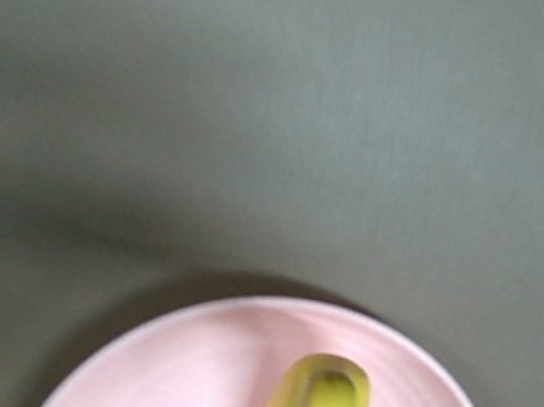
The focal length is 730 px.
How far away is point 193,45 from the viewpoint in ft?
0.89

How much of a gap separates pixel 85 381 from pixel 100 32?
0.13 meters

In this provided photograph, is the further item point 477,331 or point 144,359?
point 477,331

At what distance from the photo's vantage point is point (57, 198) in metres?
0.28

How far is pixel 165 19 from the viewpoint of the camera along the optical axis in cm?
26.9

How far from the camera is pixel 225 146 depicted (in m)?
0.28

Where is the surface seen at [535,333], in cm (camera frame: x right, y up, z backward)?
(11.2, -5.5, -30.4)

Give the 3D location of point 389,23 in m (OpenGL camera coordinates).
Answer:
(0.045, 0.070, -0.276)

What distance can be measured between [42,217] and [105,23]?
0.08 meters

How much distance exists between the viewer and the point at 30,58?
267 mm

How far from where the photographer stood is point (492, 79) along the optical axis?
283 mm

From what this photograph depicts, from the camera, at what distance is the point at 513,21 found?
0.28 m

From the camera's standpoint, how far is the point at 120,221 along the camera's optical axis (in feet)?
0.92

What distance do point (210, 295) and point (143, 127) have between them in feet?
0.23

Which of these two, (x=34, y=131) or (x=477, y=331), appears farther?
(x=477, y=331)

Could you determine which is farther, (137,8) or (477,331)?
(477,331)

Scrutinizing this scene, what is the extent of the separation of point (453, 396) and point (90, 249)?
0.15 meters

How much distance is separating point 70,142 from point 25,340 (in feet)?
0.26

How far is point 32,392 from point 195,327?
7.3cm

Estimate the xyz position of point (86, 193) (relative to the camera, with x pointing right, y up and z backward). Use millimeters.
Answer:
(-70, 4, -278)

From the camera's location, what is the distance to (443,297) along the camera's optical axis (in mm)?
297
